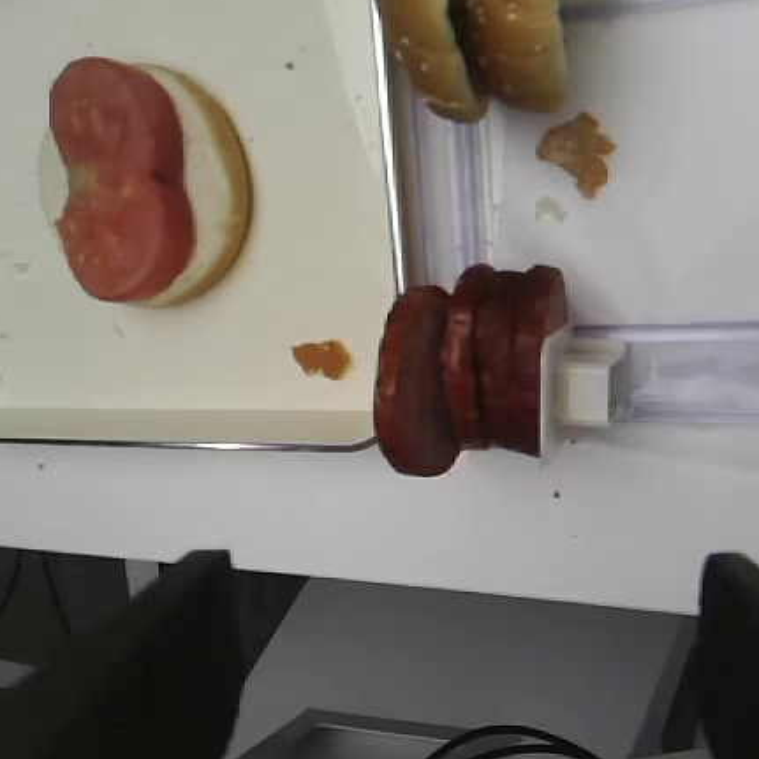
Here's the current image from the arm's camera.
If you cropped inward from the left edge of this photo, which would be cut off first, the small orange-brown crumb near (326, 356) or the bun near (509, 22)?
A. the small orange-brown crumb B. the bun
A

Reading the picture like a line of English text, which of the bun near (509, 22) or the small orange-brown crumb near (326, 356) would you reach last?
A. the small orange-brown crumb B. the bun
B

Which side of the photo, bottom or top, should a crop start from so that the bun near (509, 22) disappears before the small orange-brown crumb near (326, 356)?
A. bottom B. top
B

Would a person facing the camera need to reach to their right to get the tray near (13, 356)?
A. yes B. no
A

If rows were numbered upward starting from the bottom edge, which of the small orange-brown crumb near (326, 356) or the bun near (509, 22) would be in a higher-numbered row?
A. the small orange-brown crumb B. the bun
B

